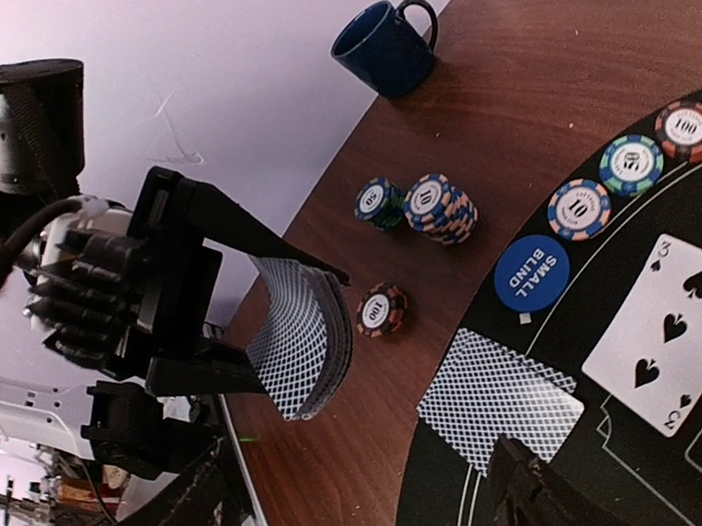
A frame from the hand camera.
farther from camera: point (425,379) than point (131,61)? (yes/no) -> No
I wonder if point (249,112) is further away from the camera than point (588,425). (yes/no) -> Yes
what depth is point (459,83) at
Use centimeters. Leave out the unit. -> 33.7
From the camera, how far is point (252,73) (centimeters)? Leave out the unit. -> 42.9
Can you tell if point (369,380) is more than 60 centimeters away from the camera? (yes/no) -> No
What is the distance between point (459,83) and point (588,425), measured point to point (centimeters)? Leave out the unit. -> 31.8
